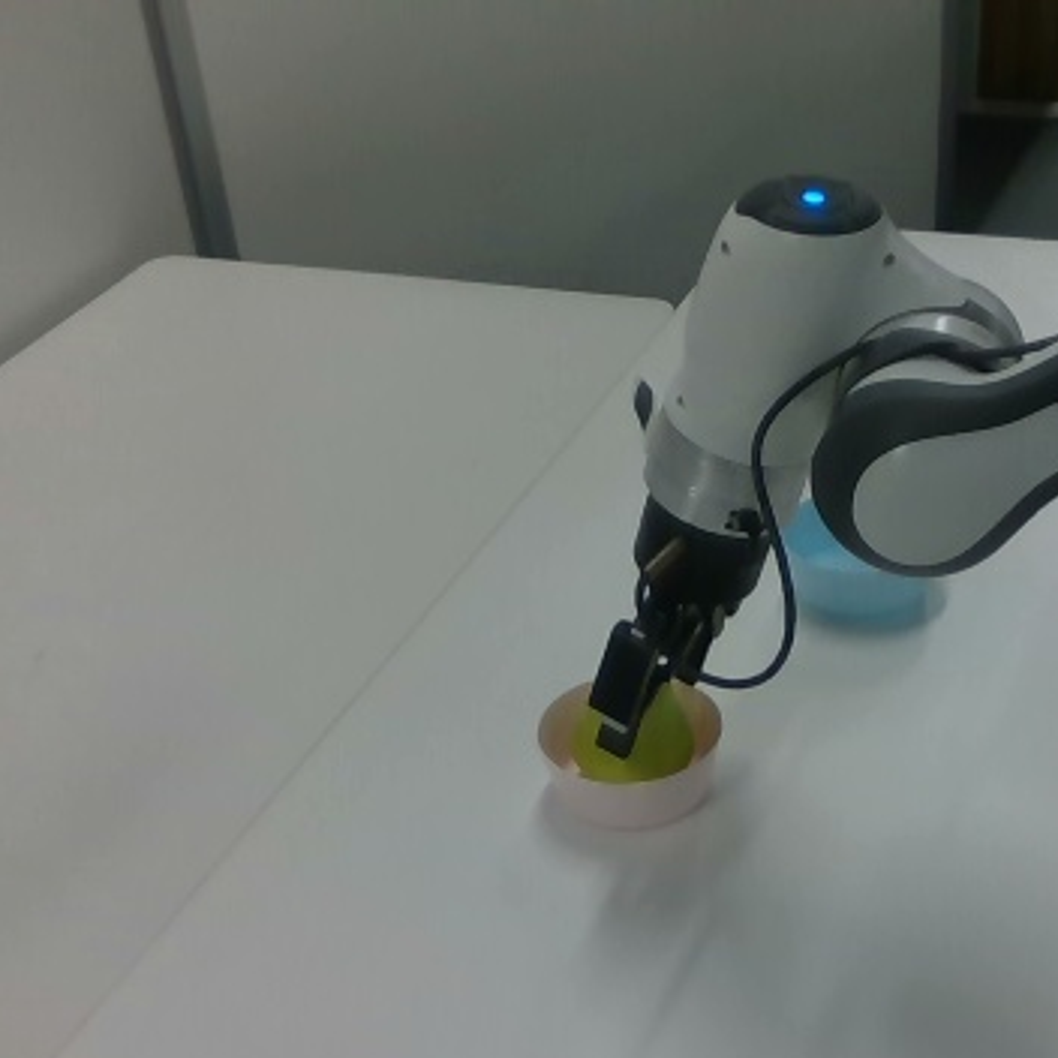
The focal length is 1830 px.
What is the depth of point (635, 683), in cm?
101.7
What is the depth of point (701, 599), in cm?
101.5
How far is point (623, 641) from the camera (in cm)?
101.0
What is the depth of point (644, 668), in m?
1.012
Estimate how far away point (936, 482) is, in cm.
83.8
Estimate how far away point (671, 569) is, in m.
1.006
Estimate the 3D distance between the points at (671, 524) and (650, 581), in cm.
4.0
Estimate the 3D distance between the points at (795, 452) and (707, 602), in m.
0.107
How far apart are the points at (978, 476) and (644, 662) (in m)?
0.242
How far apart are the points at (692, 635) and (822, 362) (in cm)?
19.5
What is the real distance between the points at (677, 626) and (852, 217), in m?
0.257
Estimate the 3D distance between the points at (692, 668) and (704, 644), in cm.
2.2
